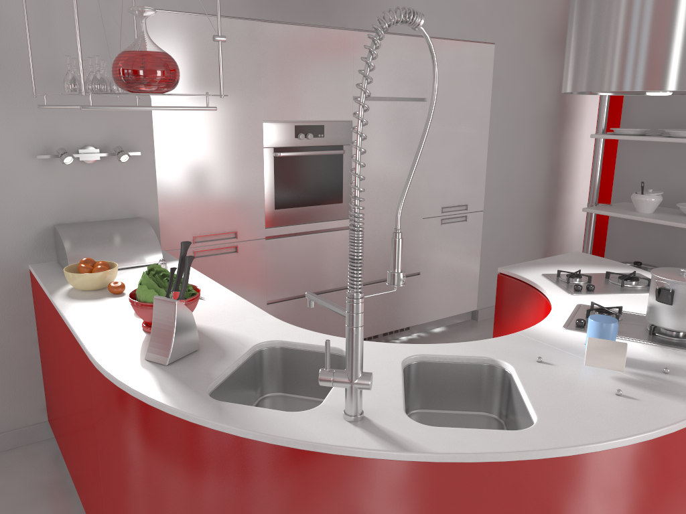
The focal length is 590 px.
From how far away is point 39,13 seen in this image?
100 inches

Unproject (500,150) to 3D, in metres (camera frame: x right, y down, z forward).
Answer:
(1.16, -0.78, 4.36)

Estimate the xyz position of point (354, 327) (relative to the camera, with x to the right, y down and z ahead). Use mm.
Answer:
(26, 159, 1333)

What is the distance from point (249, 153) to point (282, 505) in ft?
7.26

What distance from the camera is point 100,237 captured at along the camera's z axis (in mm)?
2672

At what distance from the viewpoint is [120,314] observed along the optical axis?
2080 mm

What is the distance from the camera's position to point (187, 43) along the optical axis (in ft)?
9.58

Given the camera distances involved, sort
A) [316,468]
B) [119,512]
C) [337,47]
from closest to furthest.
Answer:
[316,468] → [119,512] → [337,47]

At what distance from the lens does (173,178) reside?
119 inches

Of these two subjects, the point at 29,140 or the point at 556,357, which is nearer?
the point at 556,357

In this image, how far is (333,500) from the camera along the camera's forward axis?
132 centimetres

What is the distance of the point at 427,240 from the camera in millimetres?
4125

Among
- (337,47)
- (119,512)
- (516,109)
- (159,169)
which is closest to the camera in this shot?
(119,512)

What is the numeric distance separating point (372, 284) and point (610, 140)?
2.49 meters

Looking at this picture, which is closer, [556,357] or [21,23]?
[556,357]

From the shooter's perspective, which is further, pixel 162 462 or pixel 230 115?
pixel 230 115

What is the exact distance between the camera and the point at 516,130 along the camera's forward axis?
4409 mm

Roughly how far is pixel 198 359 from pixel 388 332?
2.56 meters

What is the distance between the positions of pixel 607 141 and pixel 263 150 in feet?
10.2

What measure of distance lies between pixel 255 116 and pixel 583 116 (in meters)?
2.96

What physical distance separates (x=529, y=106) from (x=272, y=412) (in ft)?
12.2

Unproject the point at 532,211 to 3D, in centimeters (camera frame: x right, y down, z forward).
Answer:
(150, -36, 471)

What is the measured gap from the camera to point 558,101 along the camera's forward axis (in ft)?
15.1
